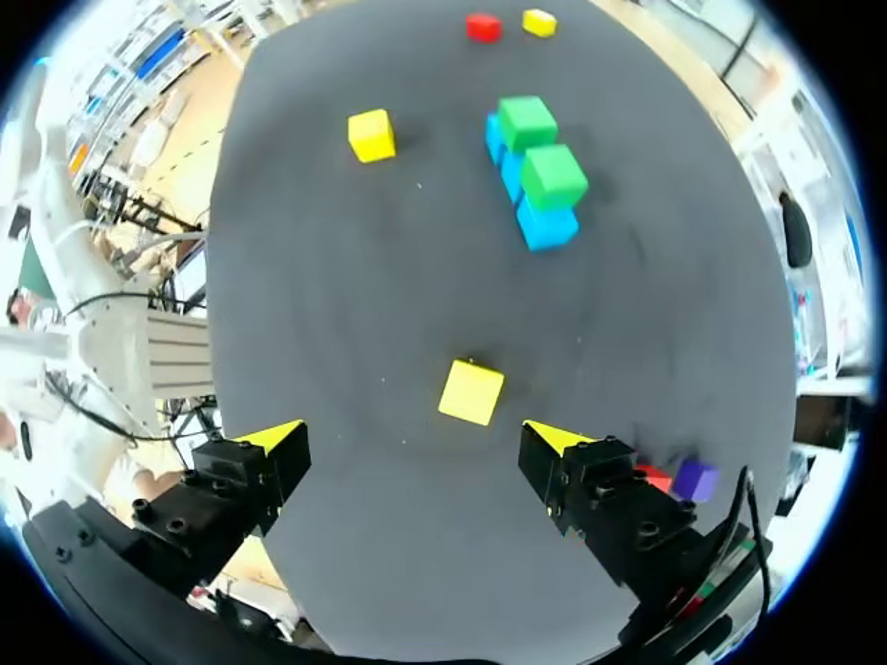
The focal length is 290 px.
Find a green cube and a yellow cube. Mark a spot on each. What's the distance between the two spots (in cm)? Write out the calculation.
Green cube: pixel (528, 123), depth: about 14.3 cm
Yellow cube: pixel (473, 388), depth: about 15.8 cm
Offset across the image: about 16.5 cm
Depth offset = 15.8 - 14.3 = 1.5 cm
Total distance = sqrt(offset across the image^2 + depth offset^2) = sqrt(16.5^2 + 1.5^2) = 16.6 cm
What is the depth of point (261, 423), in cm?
20.8
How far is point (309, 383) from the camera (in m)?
0.205
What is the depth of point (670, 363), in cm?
16.6
